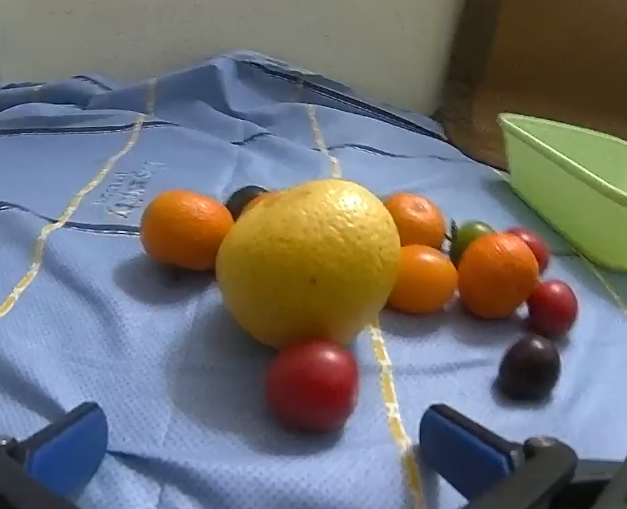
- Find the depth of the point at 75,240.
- Around 236 mm
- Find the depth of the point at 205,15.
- Around 440 mm
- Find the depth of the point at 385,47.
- Around 488 mm
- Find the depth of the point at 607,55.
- Around 492 mm
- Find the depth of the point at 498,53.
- Around 482 mm
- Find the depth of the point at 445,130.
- Around 507 mm
